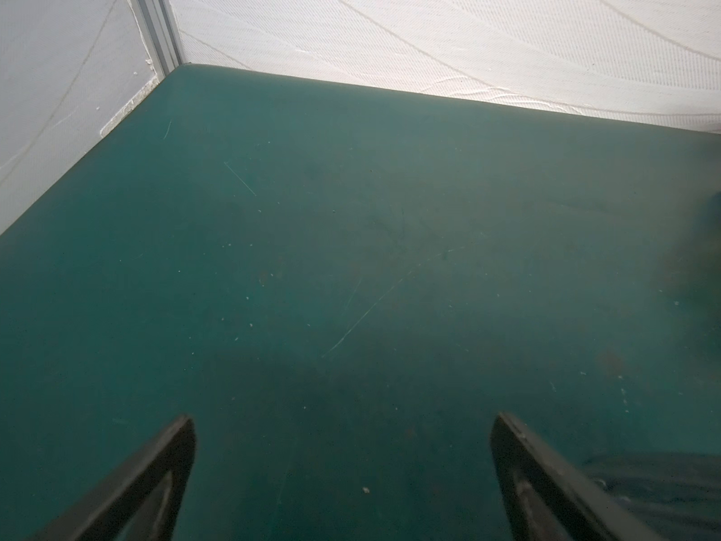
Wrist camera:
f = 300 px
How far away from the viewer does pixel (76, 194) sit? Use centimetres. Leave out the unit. 22.5
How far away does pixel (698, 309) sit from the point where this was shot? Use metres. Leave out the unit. 0.217
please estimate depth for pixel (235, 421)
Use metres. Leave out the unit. 0.149
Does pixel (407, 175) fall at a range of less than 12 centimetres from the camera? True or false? False.
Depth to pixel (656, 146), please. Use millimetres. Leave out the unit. 336
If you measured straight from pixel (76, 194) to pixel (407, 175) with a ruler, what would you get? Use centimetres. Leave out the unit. 27.2
